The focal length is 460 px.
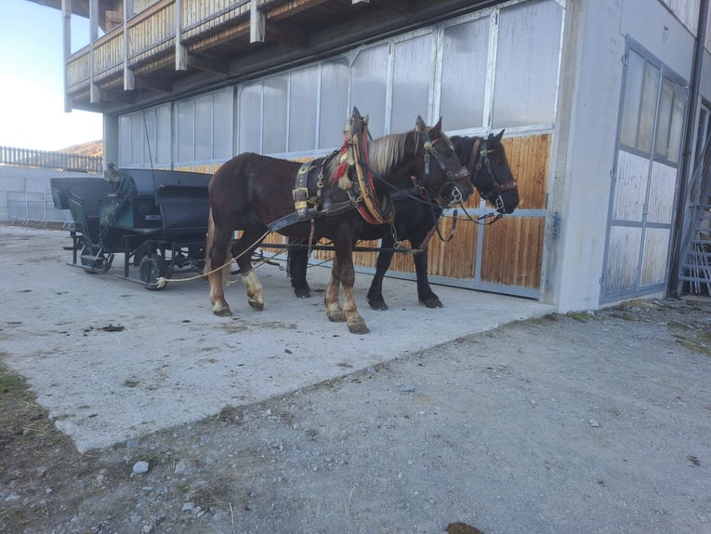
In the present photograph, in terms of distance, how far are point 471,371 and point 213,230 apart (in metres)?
3.28

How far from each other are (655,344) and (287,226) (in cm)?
404

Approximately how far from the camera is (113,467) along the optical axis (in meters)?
2.03

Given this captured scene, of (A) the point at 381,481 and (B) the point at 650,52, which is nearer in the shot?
(A) the point at 381,481

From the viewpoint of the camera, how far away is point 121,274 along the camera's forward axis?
7531mm

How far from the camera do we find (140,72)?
38.5 feet

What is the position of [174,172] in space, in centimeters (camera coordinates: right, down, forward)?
(-271, -141, 688)

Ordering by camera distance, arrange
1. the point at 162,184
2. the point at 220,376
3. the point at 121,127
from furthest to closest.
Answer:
the point at 121,127, the point at 162,184, the point at 220,376

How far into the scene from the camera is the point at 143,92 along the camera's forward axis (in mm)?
13499

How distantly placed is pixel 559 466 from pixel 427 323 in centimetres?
263

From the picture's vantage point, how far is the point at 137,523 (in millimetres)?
1710

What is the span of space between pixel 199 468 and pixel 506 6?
7140 millimetres

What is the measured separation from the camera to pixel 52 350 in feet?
11.7

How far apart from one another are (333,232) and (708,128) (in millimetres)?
9617

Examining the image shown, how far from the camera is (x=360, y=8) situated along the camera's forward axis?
8110 mm

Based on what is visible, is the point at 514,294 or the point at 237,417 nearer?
the point at 237,417

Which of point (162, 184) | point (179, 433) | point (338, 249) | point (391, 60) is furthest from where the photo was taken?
point (391, 60)

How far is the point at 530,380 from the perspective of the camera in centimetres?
345

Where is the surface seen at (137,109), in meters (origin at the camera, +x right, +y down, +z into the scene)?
(-6.94, -5.00, 14.61)

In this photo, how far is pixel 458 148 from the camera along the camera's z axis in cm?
504

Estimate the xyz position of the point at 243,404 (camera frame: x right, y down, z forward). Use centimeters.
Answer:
(-66, 81, 270)

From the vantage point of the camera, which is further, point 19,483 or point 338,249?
point 338,249

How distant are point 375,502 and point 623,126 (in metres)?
6.73
